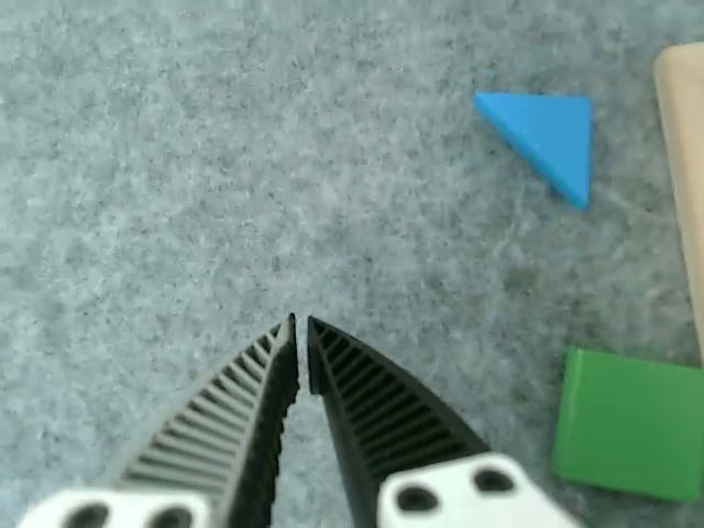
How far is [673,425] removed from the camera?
130 millimetres

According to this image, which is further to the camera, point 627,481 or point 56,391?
point 56,391

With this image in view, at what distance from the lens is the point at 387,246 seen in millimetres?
161

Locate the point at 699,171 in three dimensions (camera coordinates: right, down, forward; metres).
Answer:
(0.099, -0.027, 0.141)

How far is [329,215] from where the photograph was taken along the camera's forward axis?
0.166m

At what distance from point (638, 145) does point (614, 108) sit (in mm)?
14

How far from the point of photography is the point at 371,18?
6.98 inches

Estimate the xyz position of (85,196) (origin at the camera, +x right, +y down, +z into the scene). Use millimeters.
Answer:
(-96, -26, 181)

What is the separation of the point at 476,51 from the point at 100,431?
0.584 feet

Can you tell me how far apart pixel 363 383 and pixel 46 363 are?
12.7 cm

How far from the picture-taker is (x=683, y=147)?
0.473 feet

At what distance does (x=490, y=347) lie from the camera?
150mm

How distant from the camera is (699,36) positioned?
158 mm

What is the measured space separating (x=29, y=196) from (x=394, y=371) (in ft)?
0.522

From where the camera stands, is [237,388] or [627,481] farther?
[627,481]

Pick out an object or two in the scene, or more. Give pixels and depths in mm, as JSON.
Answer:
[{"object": "green square", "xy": [628, 422], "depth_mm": 132}, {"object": "blue triangle", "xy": [545, 127], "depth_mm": 149}]

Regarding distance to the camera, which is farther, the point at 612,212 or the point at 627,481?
the point at 612,212

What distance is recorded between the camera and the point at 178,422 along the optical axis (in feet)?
0.295
